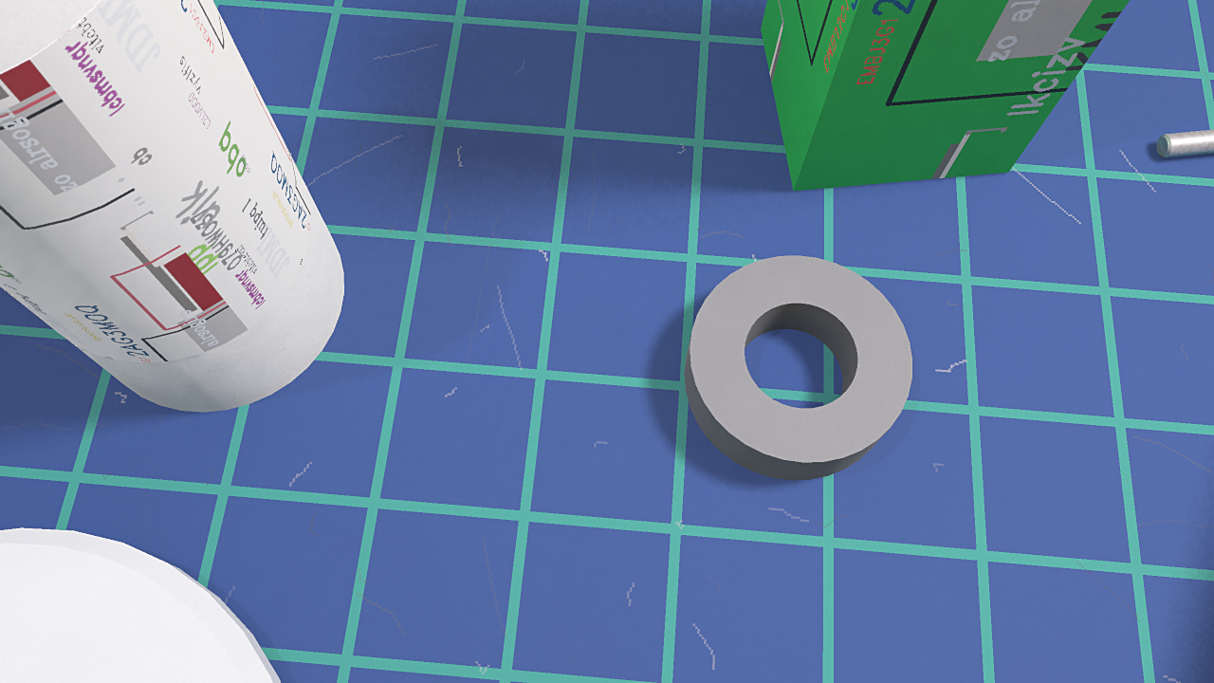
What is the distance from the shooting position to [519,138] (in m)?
0.33

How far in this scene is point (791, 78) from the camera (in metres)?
0.32

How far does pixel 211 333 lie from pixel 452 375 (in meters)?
0.07

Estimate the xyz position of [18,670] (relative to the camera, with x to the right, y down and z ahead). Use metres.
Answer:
(-0.146, 0.082, 0.251)

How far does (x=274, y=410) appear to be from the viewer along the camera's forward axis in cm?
29.7

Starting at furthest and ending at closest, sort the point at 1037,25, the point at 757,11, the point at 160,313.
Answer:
the point at 757,11 → the point at 1037,25 → the point at 160,313

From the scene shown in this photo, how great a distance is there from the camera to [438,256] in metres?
0.32

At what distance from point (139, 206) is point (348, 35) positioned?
16.6 cm

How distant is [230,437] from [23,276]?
0.299ft

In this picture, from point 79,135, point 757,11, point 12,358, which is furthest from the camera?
point 757,11

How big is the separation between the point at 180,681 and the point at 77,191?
0.13 meters

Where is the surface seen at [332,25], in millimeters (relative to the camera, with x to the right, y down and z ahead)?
(-95, -110, 350)

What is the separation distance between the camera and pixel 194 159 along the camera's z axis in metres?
0.21

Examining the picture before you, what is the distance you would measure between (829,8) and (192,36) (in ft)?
0.53

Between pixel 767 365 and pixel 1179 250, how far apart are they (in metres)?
0.14

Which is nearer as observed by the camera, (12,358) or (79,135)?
(79,135)

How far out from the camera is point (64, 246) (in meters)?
0.20

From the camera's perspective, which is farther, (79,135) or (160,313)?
(160,313)

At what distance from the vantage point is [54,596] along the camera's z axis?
258mm

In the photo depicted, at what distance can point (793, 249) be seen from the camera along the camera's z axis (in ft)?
1.05

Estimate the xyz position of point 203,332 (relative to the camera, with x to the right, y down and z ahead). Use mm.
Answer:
(-101, -2, 252)

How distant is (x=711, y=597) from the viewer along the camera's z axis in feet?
0.91
